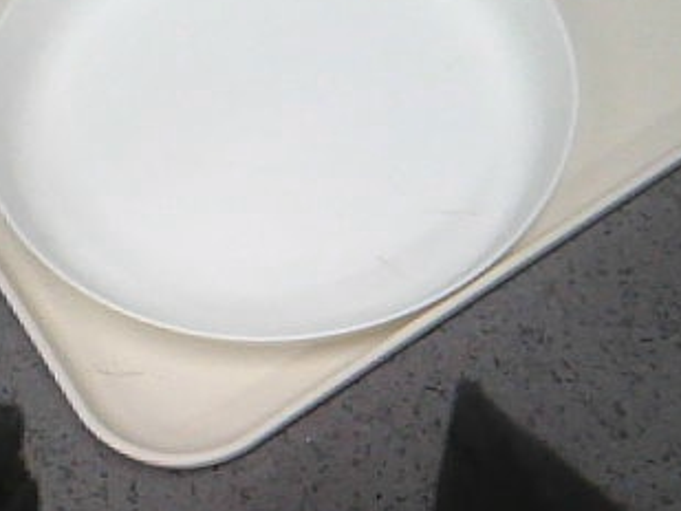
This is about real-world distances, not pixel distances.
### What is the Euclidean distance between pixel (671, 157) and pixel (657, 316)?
5.1 centimeters.

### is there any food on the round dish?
no, it's empty.

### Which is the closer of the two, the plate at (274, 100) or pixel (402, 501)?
Pixel (402, 501).

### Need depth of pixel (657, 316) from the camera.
31.6 centimeters.

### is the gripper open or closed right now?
it looks open, with a wide gap between the dark fingers at the bottom.

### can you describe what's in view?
a round white dish sits on a cream tray with rounded corners and a raised rim. the tray is on a dark grey speckled surface. dark shapes, likely the gripper's fingers, poke in along the bottom edge.

